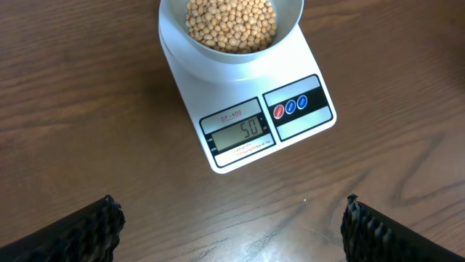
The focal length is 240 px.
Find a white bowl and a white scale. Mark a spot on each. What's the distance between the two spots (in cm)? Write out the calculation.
White bowl: at (231, 28), depth ≈ 22.6 cm
White scale: at (185, 84), depth ≈ 24.3 cm
Difference in the image plane ≈ 6.9 cm
Depth difference = 24.3 − 22.6 = 1.7 cm
Straight-line distance = √(difference in the image plane² + depth difference²) = √(6.9² + 1.7²) = 7.1 cm
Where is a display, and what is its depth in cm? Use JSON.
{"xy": [240, 131], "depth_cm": 24.9}
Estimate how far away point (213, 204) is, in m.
0.254
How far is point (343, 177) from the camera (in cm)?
27.2
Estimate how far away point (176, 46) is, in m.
0.233
